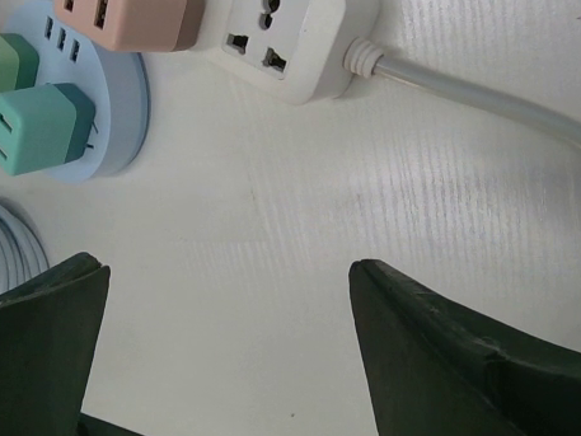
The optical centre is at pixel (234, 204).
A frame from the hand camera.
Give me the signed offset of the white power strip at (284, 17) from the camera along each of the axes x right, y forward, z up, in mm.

(19, 187, 70)

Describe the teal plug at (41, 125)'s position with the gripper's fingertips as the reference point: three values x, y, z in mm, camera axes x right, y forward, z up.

(-92, 95, 58)

